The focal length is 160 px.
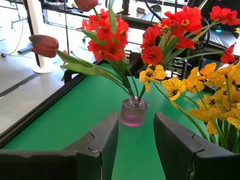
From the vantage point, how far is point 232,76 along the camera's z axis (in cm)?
16.6

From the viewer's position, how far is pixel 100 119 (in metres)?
0.455

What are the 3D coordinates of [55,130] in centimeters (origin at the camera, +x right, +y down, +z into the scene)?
(-16.2, 10.2, 40.6)

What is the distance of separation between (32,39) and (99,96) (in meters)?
0.293

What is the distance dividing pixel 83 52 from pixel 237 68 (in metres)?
2.712

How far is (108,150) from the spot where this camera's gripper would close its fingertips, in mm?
46

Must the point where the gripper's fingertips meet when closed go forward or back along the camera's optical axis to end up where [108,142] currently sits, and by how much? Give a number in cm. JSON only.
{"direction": "back", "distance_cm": 4.3}

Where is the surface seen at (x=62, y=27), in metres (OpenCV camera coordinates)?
(-1.268, -1.367, 3.568)

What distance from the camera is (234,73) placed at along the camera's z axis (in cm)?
16.2

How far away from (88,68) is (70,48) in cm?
269.7

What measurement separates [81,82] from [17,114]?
125.4 centimetres

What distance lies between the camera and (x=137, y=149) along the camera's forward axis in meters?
0.385

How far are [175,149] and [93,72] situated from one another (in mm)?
265

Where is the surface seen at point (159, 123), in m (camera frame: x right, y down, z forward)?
(0.022, 0.019, 0.091)

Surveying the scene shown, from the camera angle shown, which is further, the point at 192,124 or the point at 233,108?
the point at 192,124

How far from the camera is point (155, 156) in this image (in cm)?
37.7

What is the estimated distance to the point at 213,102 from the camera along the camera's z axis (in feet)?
0.591

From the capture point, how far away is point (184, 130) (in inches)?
3.00

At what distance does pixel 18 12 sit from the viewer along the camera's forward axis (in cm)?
352.2

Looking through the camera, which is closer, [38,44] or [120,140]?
[38,44]

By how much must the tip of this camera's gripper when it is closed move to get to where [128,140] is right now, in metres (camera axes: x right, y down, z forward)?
(0.009, 0.107, 0.295)

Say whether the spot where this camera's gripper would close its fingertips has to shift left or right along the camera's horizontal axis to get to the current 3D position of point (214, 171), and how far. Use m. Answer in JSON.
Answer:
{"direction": "right", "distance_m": 0.017}

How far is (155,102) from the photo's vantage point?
1.786 ft

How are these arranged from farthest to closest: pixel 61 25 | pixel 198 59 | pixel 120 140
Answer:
pixel 61 25
pixel 198 59
pixel 120 140

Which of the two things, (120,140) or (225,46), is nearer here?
(120,140)

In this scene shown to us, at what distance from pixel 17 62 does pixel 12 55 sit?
0.259 metres

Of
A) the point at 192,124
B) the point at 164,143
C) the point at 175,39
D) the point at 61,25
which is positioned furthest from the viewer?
the point at 61,25
